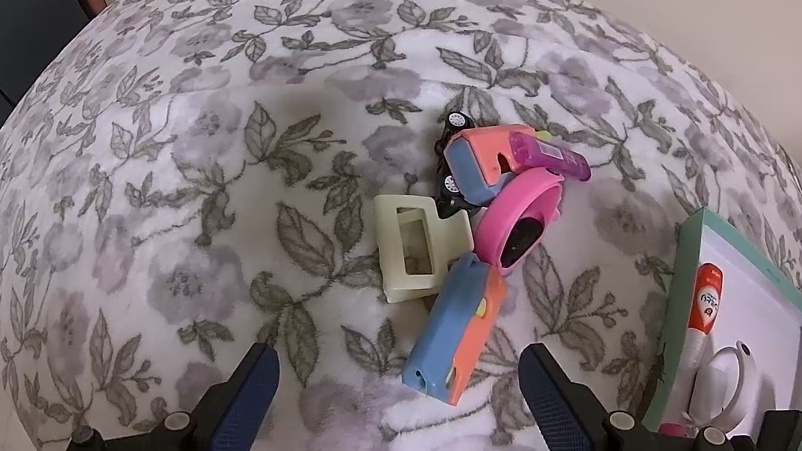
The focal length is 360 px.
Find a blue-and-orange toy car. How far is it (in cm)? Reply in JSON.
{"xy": [442, 361], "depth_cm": 15.5}
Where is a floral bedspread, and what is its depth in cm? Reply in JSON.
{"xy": [171, 205], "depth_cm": 22.0}
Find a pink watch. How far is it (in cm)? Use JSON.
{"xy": [510, 229], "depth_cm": 17.1}
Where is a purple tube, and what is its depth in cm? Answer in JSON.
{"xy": [533, 152], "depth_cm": 18.2}
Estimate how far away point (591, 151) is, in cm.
23.5
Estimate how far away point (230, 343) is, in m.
0.189
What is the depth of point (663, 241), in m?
0.211
